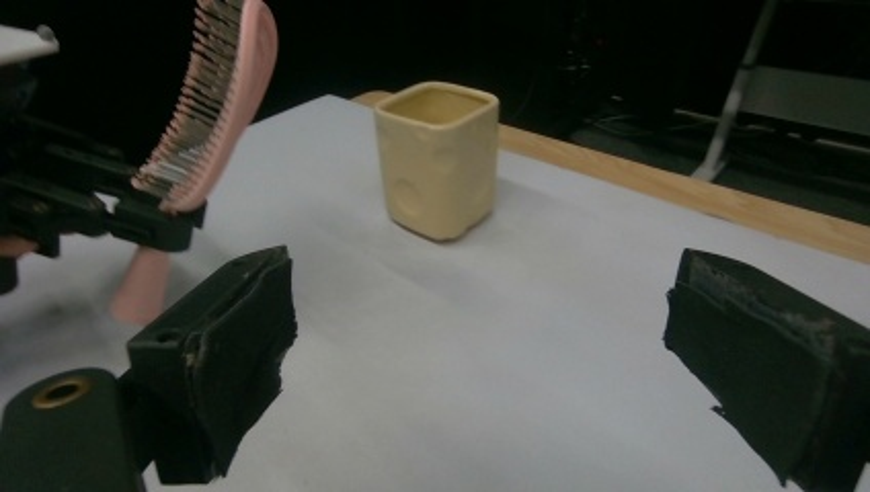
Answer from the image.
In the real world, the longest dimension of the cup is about 5.5 inches.
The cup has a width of 3.9 inches.
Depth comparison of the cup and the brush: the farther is the cup.
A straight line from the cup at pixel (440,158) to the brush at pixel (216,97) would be 6.3 inches long.
